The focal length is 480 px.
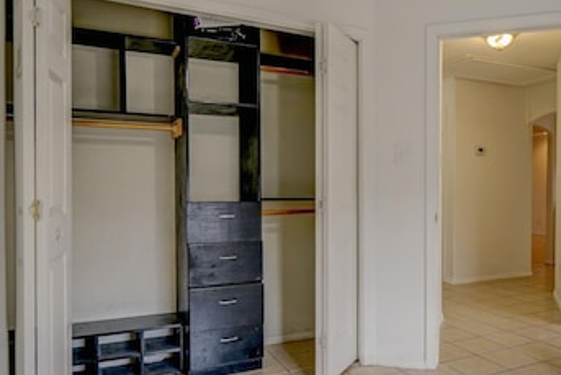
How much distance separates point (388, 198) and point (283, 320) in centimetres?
132

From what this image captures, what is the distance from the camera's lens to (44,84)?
7.42 feet

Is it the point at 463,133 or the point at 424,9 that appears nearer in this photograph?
the point at 424,9

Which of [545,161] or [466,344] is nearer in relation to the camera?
[466,344]

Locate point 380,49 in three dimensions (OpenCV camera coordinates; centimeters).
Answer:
(67, -91, 316)

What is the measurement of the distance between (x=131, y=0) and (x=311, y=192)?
5.81ft

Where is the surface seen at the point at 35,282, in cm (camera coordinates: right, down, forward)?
(-100, 40, 223)

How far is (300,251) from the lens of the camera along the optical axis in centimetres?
374

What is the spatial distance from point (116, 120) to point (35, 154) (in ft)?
3.46

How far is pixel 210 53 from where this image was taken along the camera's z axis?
3.36 metres

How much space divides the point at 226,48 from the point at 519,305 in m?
3.70

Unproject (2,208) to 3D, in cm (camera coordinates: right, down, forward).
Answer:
(-125, 10, 249)

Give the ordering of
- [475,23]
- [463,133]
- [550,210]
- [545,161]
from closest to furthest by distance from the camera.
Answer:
[475,23], [463,133], [550,210], [545,161]

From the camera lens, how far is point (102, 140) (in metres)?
3.34

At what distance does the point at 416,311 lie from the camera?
3.02 metres

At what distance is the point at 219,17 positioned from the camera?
2921 millimetres

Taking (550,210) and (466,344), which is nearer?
(466,344)

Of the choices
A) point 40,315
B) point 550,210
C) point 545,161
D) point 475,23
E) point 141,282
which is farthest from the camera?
point 545,161

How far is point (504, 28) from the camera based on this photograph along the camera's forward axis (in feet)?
9.31

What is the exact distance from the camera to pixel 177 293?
3.44m

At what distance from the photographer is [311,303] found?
12.4ft

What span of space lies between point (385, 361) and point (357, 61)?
1.99 metres

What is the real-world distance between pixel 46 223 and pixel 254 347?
59.0 inches
